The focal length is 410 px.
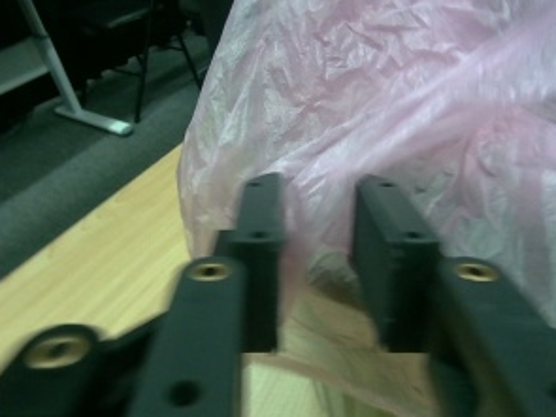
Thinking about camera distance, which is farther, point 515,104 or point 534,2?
point 534,2

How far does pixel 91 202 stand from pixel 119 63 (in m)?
1.057

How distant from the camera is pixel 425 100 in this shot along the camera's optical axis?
0.121 meters

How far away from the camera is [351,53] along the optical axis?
0.137 metres

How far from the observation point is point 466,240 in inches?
4.05

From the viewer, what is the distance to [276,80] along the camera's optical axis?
0.132 m

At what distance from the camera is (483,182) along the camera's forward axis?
0.107 metres

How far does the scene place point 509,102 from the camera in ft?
0.413

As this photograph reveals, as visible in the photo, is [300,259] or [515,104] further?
[515,104]

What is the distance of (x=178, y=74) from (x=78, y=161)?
2.712ft

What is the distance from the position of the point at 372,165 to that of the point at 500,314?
5.5 cm

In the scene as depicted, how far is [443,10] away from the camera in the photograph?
0.499ft

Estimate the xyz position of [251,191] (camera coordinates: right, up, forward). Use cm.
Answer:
(-0.6, 0.4, 9.8)

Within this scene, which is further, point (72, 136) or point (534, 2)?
point (72, 136)

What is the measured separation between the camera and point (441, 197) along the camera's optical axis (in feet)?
0.352

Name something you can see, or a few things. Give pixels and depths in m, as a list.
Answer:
- thin pink plastic bag (451, 119): 0.117 m

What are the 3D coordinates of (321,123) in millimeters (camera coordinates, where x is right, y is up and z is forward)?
(13, 25, 122)
